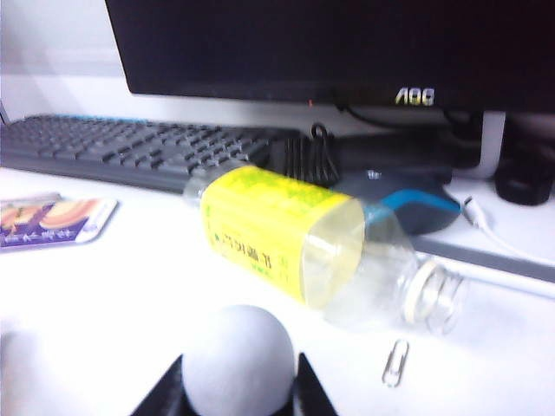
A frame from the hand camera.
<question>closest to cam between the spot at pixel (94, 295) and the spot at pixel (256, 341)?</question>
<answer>The spot at pixel (256, 341).</answer>
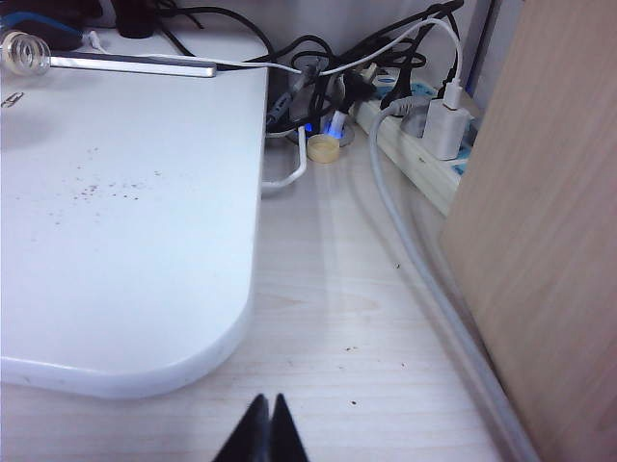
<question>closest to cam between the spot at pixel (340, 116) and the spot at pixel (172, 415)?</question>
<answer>The spot at pixel (172, 415).</answer>
